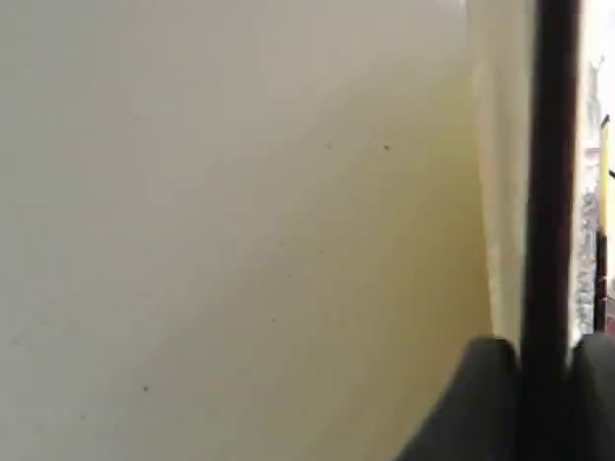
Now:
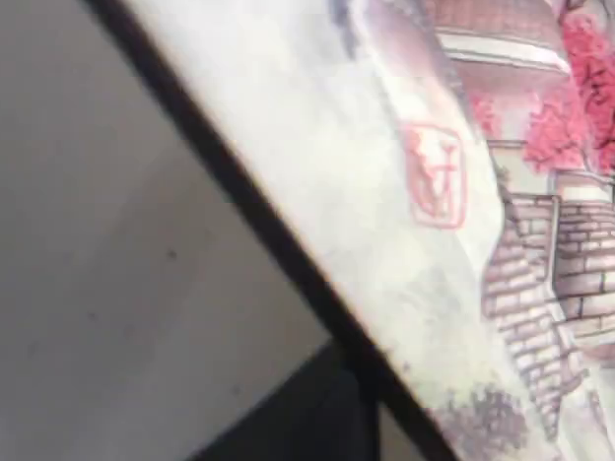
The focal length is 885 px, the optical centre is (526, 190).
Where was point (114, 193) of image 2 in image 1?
[129, 342]
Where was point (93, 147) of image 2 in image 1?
[129, 307]
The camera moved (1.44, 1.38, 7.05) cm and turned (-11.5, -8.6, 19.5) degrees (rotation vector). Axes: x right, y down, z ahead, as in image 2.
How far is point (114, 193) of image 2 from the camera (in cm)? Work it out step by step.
Same point in image 1: (129, 342)
Lens distortion: small
Corrected for the turn = (129, 342) rotated by (11.5, 8.6, -19.5) degrees = (324, 256)
Disparity in x = 324 − 114 = 210 px
Pixels from centre = 324 − 526 = -202 px
Depth = (focal length × move right − pixels from centre × move ahead) / disparity = (885 × 1.44 − (-202) × 7.05) / 210 = (1274.4 − (-1424.1)) / 210 = 2698.5 / 210 = 12.8 cm
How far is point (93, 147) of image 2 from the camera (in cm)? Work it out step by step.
Same point in image 1: (129, 307)
Lens distortion: small
Corrected for the turn = (129, 307) rotated by (11.5, 8.6, -19.5) degrees = (311, 226)
Disparity in x = 311 − 93 = 218 px
Pixels from centre = 311 − 526 = -215 px
Depth = (focal length × move right − pixels from centre × move ahead) / disparity = (885 × 1.44 − (-215) × 7.05) / 218 = (1274.4 − (-1515.75)) / 218 = 2790.15 / 218 = 12.8 cm
